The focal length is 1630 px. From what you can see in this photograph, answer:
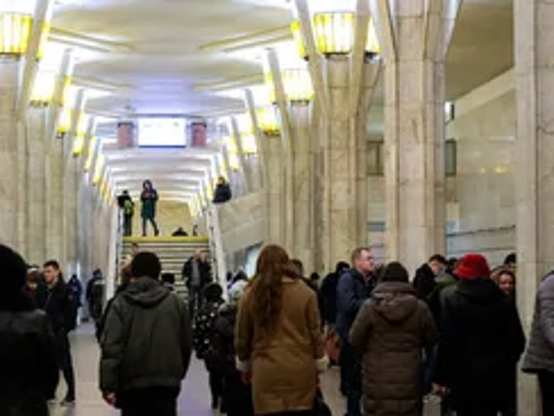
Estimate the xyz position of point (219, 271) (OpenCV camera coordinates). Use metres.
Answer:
(-1.66, 1.82, 46.79)

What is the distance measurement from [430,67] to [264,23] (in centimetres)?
1198

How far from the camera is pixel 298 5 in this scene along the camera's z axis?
30.2m

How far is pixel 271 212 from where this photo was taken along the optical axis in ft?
153

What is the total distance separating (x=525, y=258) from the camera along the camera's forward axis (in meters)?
13.3

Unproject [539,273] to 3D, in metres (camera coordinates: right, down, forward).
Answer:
(2.05, 0.51, 13.05)

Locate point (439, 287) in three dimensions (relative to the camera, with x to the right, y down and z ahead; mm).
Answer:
(1525, 748, 15622)

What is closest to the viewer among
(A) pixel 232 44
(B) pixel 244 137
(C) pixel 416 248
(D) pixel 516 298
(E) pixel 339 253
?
(D) pixel 516 298

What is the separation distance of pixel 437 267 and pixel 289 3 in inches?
551

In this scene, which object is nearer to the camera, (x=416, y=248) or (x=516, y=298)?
(x=516, y=298)

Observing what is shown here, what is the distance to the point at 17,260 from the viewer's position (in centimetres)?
699

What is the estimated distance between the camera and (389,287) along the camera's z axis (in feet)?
35.4

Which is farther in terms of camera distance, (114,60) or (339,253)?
(114,60)

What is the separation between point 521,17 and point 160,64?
2830 cm

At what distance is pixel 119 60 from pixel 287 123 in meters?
4.58

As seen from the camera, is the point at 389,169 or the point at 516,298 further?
the point at 389,169

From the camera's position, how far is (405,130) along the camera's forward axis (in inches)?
885

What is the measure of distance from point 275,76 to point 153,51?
9.65 feet

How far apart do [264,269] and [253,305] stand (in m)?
0.26

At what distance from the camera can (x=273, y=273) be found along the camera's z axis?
397 inches

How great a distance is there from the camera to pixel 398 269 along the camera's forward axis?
11.0 meters

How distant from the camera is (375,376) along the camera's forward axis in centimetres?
1067

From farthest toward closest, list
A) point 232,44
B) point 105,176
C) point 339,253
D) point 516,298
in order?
1. point 105,176
2. point 232,44
3. point 339,253
4. point 516,298
